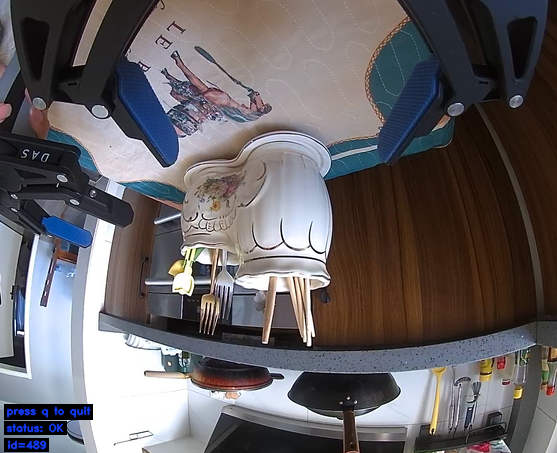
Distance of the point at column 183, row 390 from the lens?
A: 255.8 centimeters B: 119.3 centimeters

B

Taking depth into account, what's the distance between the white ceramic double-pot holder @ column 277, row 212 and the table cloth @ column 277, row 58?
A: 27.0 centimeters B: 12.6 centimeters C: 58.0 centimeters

B

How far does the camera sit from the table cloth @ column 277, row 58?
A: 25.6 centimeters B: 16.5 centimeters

B

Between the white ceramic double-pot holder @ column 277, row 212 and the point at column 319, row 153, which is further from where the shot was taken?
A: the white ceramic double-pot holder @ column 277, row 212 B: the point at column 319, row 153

B

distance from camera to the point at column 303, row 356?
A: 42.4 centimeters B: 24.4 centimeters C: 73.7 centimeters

A

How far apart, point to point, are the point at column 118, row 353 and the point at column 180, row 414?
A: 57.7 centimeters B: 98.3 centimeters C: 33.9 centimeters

A

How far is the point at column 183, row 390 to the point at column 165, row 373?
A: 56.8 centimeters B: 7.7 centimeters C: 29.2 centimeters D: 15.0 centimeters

A

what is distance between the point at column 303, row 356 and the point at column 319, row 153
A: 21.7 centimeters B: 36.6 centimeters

B

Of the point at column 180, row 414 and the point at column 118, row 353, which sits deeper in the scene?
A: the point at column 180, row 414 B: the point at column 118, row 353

A

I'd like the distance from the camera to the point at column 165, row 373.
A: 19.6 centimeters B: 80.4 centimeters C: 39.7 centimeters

B

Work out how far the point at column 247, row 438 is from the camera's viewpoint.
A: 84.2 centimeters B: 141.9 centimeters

A

